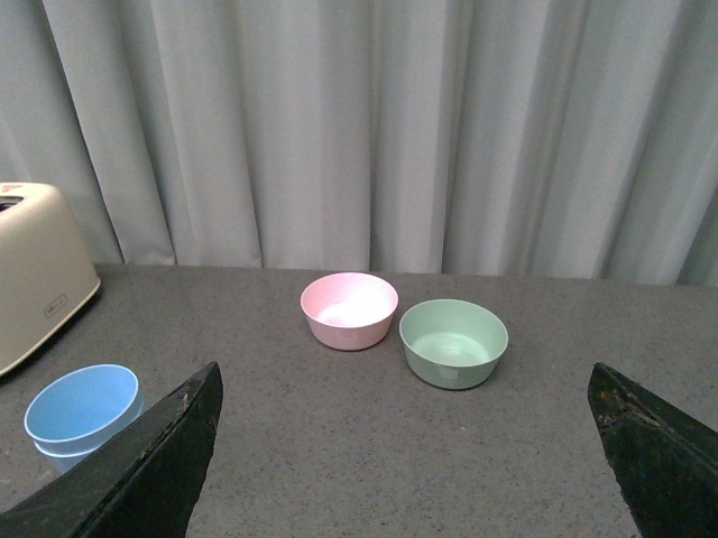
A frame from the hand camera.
Where in the image do you see a toaster, and how far from the camera (in centimetres)?
[40, 275], 52.9 cm
Tell me how far into the scene the point at [488, 79] sits, measured from the camera. Measure in centimetres. Leave out the unit.
58.1
